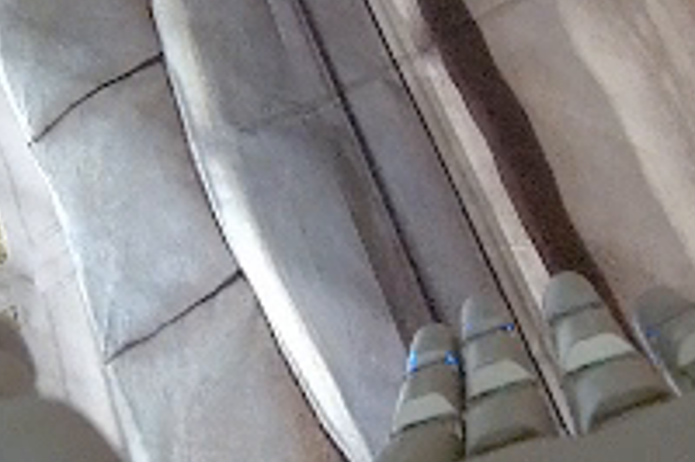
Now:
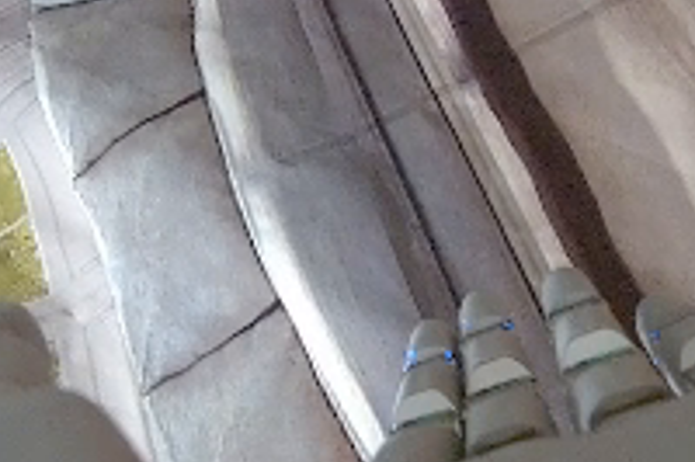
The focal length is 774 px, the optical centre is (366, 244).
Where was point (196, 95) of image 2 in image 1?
[154, 60]
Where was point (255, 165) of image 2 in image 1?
[215, 132]
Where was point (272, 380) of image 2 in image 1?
[235, 347]
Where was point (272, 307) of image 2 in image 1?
[234, 276]
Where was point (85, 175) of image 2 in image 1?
[41, 140]
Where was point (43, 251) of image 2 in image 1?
[0, 216]
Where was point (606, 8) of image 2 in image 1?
out of view
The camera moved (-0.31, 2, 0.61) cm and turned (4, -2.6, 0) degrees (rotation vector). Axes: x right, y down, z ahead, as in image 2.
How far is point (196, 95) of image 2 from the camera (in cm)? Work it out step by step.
Same point in image 1: (154, 60)
Lens distortion: small, but non-square pixels can throw off triangulation
Depth by eye ≈ 64.7 cm
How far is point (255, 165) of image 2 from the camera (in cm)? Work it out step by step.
Same point in image 1: (215, 132)
Lens distortion: small, but non-square pixels can throw off triangulation
Depth by eye ≈ 60.4 cm
